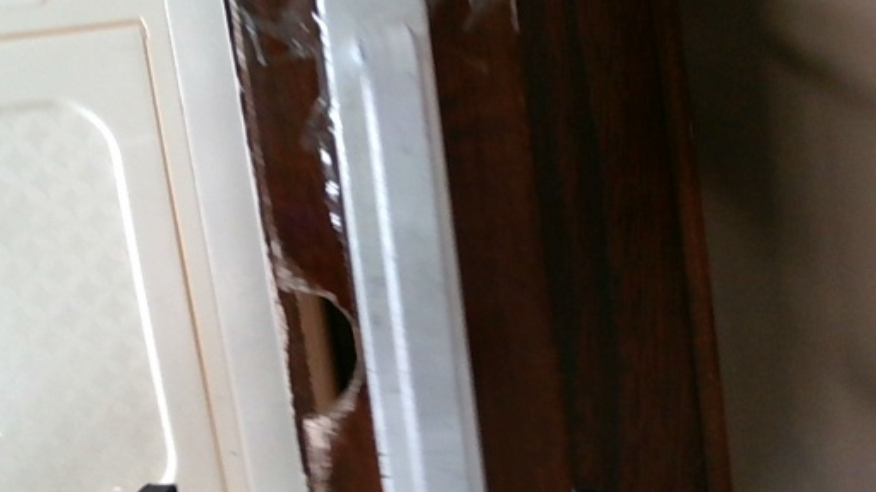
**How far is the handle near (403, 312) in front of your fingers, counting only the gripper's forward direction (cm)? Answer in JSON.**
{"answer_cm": 0.5}

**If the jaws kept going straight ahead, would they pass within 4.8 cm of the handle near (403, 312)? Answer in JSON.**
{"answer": true}

